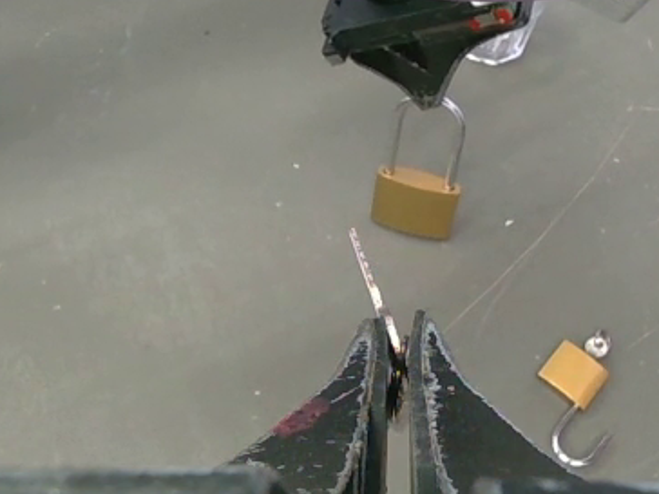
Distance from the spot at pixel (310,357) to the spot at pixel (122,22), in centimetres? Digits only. 32.3
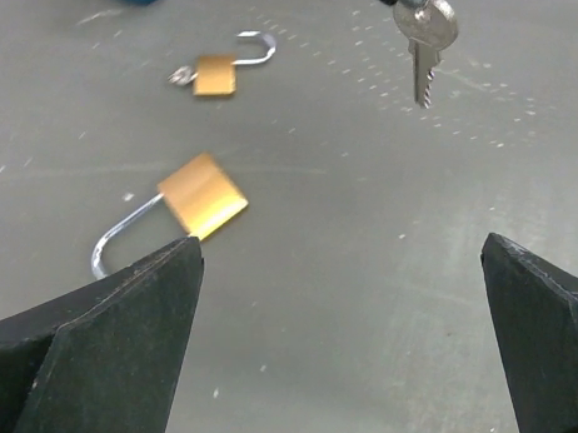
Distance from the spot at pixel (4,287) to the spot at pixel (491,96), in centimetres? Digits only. 40.2
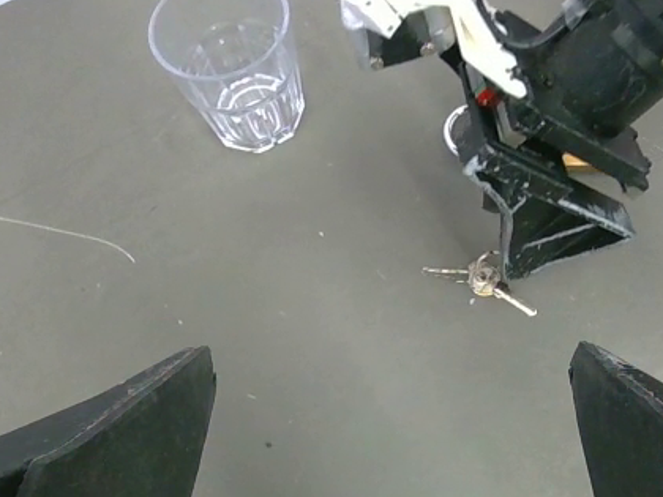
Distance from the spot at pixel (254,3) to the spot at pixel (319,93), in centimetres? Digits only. 7.9
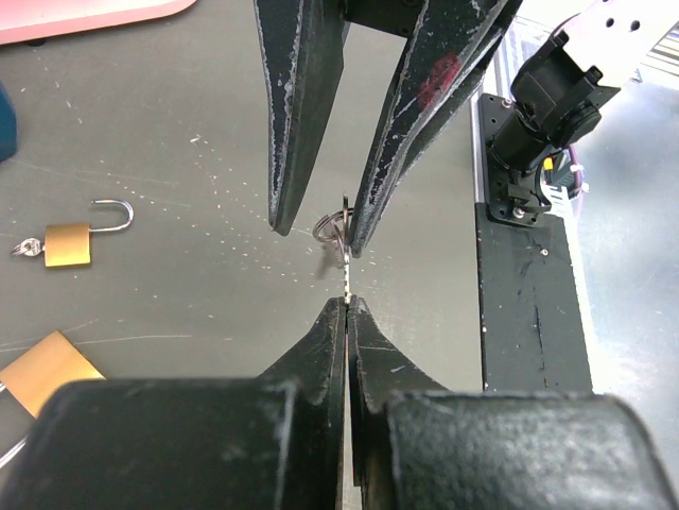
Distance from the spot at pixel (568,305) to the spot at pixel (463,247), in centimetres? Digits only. 12.8
